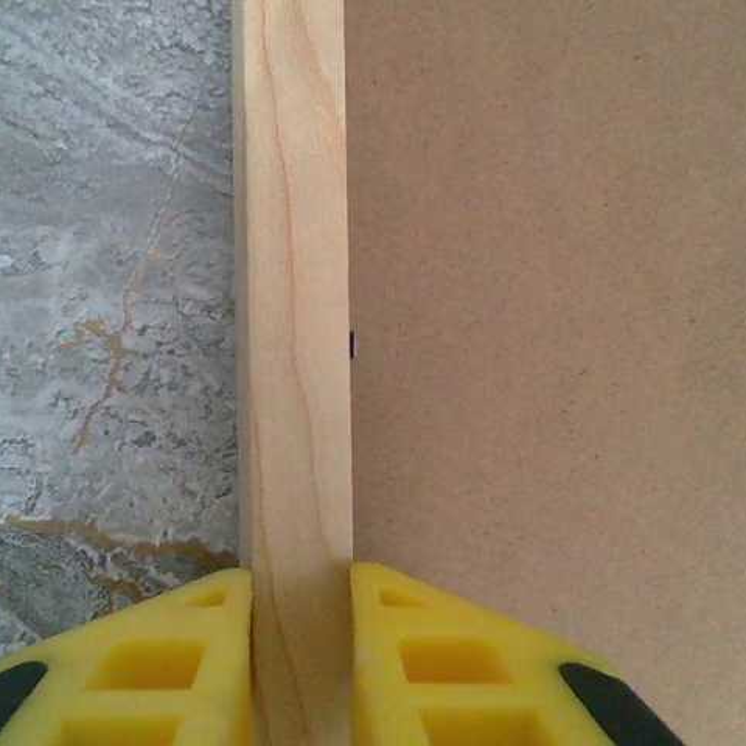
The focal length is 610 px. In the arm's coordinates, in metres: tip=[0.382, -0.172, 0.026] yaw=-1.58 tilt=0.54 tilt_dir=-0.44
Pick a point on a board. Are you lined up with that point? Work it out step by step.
Board: at (564, 311)
Going straight down, the gripper lands at: (300, 603)
Error right in the image: about 0.052 m
Error up in the image: about 0.046 m
Image right, in the arm's axes = (cos(yaw), sin(yaw)) = (cos(-1.58), sin(-1.58)) = (-0.009, -1.000)
Image up, in the arm's axes = (-sin(yaw), cos(yaw)) = (1.000, -0.009)
Move = error right * image right + error up * image up = 0.052 * (-0.009, -1.000) + 0.046 * (1.000, -0.009) = (0.046, -0.052) m
New position = tip + move = (0.382, -0.172) + (0.046, -0.052) = (0.428, -0.224) m
Length of the move = sqrt(0.046^2 + (-0.052)^2) = 0.069 m
Lined up (within 0.02 m)? 0.069 >= 0.02, so no
